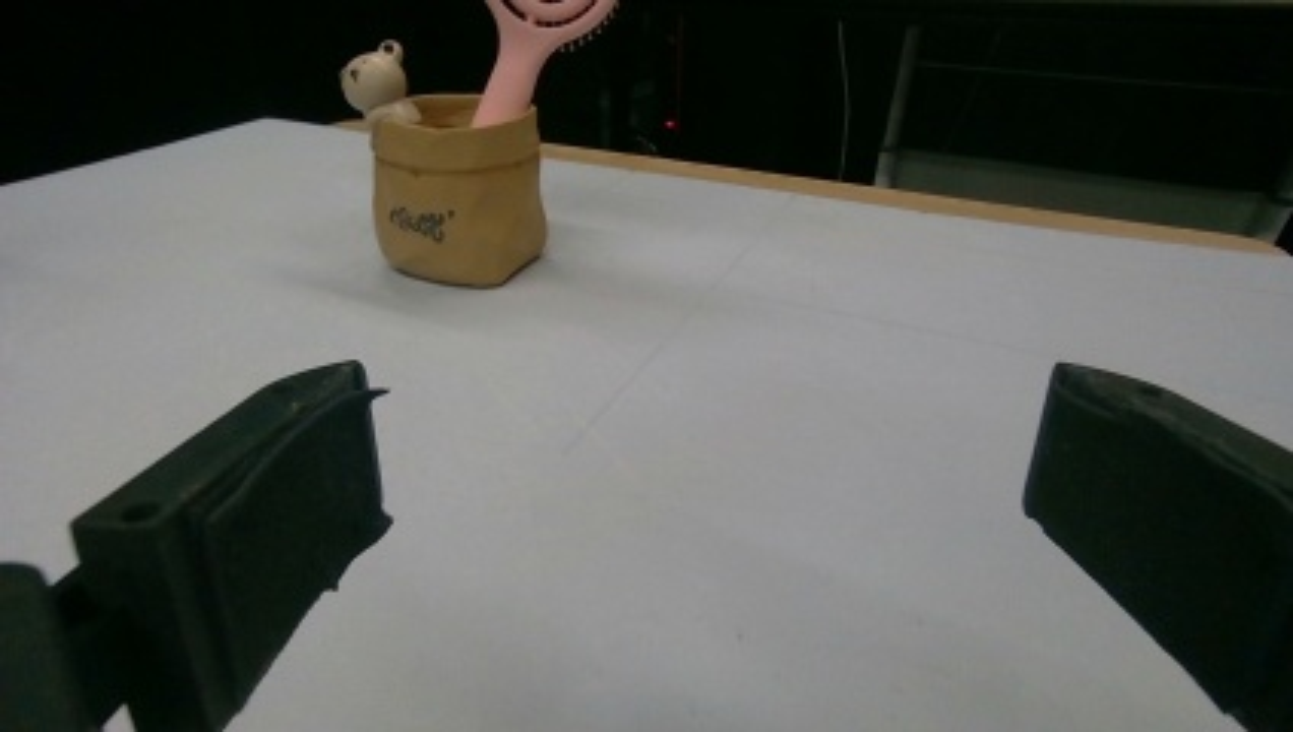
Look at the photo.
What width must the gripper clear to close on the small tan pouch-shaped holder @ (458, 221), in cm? 7.5 centimetres
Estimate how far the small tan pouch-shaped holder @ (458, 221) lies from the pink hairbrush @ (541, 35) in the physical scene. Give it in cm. 9.5 centimetres
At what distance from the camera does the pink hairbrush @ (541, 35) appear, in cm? 30.7 centimetres
